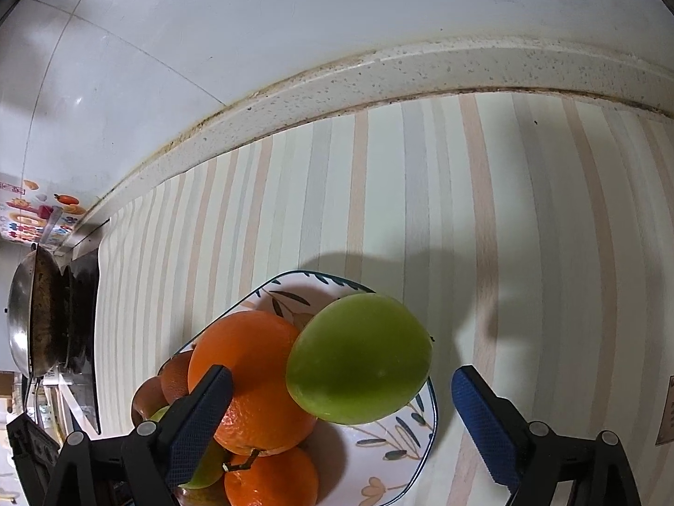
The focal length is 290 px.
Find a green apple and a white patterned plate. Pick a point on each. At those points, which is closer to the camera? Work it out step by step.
Green apple: pixel (357, 363), depth ≈ 9.8 cm
White patterned plate: pixel (367, 464), depth ≈ 15.4 cm
Compare the depths: 9.8 < 15.4
Answer: green apple
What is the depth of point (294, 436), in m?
0.125
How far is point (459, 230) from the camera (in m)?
0.160
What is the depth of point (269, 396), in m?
0.118
